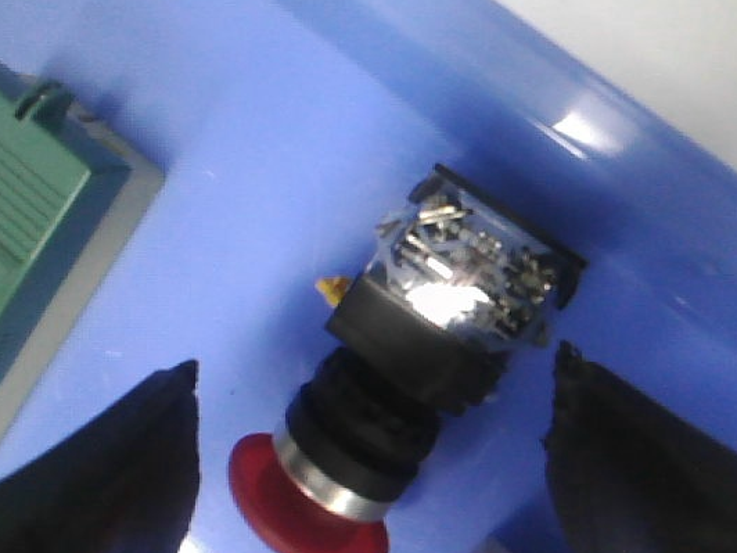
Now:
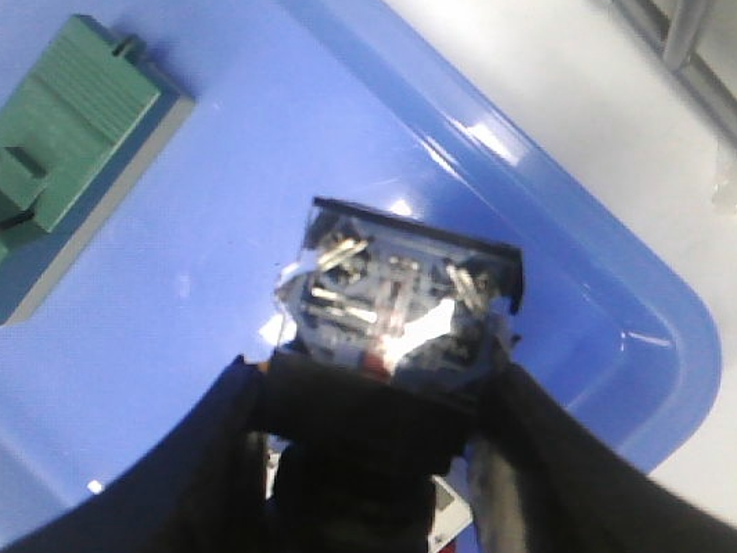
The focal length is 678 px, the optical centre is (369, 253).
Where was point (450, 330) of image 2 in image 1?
moved
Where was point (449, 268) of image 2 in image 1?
moved
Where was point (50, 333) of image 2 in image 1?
out of view
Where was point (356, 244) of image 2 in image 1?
moved
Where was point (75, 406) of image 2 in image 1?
out of view
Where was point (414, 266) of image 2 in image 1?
moved
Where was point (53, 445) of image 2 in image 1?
out of view
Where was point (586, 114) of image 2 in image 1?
out of view
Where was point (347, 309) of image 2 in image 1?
moved
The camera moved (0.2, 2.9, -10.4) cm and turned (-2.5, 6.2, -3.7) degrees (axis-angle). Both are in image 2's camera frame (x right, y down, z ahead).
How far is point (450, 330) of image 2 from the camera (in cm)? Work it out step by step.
Same point in image 1: it moved, so can't triangulate
Estimated depth ~ 10.9 cm
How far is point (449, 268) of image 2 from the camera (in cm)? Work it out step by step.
Same point in image 1: it moved, so can't triangulate
Estimated depth ~ 11.0 cm
